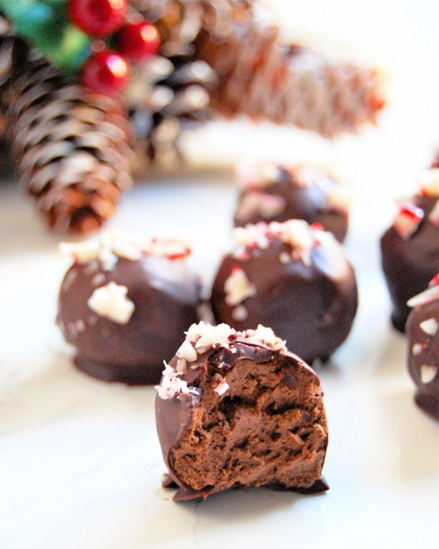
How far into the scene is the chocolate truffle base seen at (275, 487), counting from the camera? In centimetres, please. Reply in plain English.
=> Looking through the camera, the chocolate truffle base seen at (275, 487) is about 19.4cm away.
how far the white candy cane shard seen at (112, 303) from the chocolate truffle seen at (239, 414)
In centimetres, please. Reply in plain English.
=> The distance separating the white candy cane shard seen at (112, 303) and the chocolate truffle seen at (239, 414) is roughly 4.6cm.
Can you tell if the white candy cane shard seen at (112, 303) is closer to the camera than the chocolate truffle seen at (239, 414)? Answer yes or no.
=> No
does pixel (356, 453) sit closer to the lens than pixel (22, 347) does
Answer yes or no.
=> Yes
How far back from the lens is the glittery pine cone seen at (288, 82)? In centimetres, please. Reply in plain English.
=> The glittery pine cone seen at (288, 82) is at a depth of 33.0cm.
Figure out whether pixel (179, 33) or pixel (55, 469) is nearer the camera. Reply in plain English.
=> Comparing pixel (55, 469) and pixel (179, 33), the smaller distance from the camera belongs to pixel (55, 469).
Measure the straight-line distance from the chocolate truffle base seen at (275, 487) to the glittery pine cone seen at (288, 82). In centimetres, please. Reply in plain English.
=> As the crow flies, the chocolate truffle base seen at (275, 487) to the glittery pine cone seen at (288, 82) is 16.6cm.
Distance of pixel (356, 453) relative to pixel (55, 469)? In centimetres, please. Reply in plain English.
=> The distance separating pixel (55, 469) and pixel (356, 453) is roughly 5.5cm.
